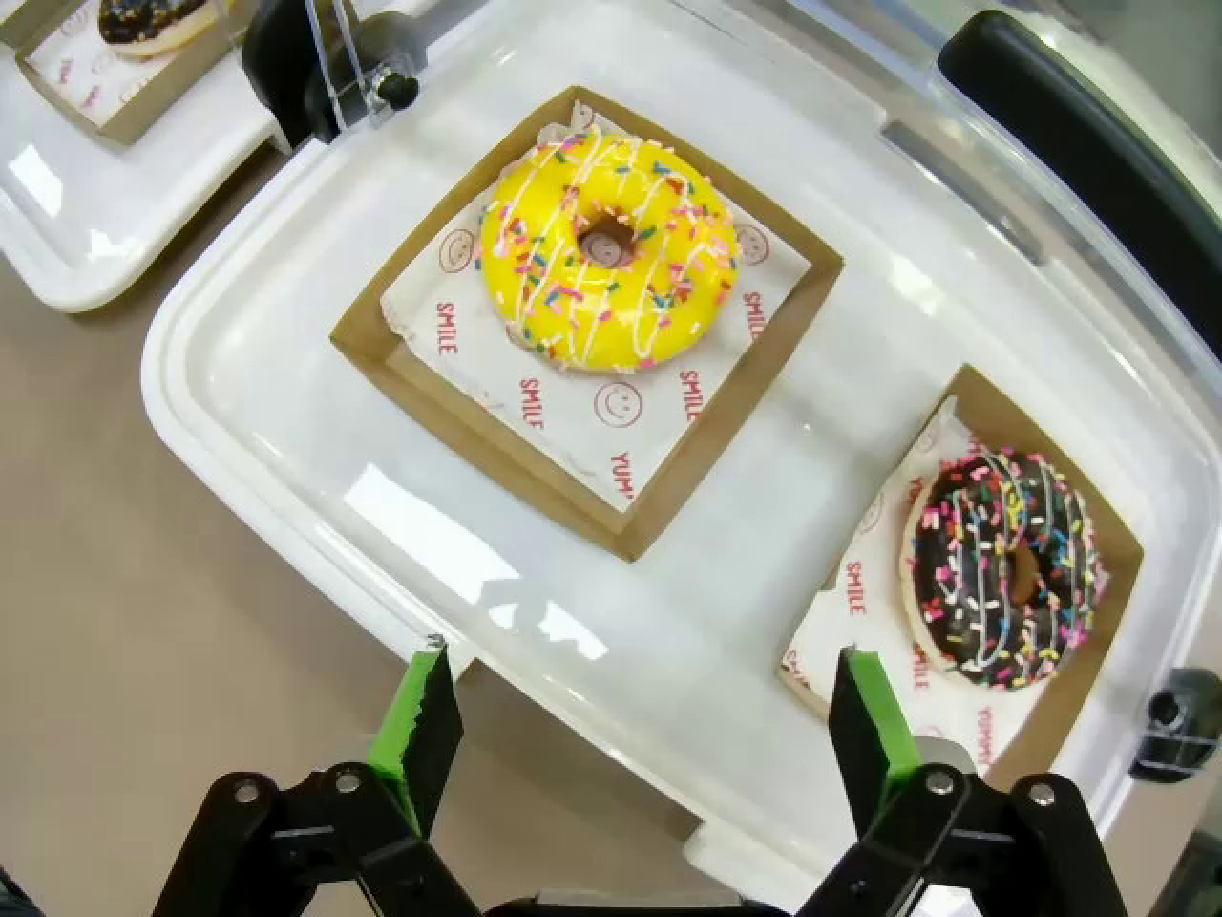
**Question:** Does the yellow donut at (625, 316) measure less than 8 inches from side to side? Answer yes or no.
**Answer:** yes

